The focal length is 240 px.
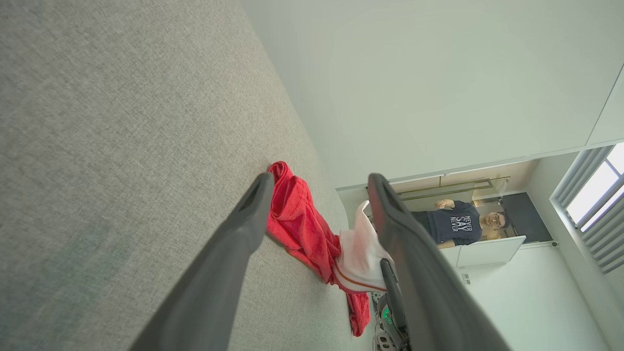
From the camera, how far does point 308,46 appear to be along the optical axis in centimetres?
63.6

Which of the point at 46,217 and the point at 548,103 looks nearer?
the point at 46,217

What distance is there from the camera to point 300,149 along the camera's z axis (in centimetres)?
40.1

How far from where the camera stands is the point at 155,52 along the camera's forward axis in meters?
0.159

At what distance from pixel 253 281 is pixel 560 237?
3.460 meters

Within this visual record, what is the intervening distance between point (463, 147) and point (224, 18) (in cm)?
80.6

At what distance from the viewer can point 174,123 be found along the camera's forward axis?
0.165 metres

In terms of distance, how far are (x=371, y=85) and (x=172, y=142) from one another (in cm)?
62.9

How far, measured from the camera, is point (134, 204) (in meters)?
0.135

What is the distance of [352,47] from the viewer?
2.046 ft

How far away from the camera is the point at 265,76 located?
0.331 metres

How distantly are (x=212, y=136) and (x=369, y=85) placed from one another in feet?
1.933

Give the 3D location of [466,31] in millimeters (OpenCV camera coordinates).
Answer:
(367, -324, 550)

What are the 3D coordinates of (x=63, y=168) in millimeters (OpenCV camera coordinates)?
(-117, 0, 106)

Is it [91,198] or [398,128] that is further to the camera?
[398,128]

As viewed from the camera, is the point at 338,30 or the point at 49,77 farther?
the point at 338,30

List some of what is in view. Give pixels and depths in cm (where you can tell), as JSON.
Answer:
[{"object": "person", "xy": [458, 226]}, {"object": "garment", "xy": [297, 224], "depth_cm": 27.6}]

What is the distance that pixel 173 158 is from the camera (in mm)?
161
